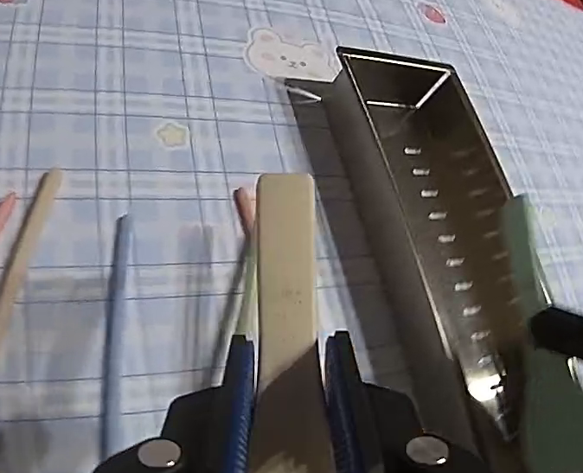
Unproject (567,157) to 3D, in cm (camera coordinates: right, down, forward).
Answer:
(25.4, -7.1, 44.0)

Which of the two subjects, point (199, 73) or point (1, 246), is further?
point (199, 73)

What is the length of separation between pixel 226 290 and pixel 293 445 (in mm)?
141

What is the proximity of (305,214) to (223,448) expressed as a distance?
2.93 inches

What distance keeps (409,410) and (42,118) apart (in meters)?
0.234

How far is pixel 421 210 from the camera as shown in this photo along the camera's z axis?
1.074 ft

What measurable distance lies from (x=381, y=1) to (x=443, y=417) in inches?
13.39

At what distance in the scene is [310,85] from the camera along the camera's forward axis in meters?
0.336

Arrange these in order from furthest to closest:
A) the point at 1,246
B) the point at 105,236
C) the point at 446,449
the point at 105,236
the point at 1,246
the point at 446,449

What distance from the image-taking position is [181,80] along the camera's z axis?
11.60 inches

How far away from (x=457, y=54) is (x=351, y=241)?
0.787 feet

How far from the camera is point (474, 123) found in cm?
32.7

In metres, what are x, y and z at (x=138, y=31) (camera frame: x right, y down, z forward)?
(-0.093, -0.124, 0.298)

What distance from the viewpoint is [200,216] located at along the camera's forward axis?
0.262 m

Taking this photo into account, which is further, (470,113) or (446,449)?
(470,113)

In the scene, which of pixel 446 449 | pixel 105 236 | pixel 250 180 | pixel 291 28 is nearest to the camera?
pixel 446 449

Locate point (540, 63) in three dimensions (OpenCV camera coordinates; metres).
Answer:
(0.265, -0.183, 0.503)

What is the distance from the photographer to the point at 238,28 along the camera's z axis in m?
0.334

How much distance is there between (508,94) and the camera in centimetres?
44.1

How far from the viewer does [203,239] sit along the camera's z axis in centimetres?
25.8

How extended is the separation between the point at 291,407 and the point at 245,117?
21.4 centimetres

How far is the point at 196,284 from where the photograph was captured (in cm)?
24.6

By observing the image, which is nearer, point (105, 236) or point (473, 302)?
point (105, 236)
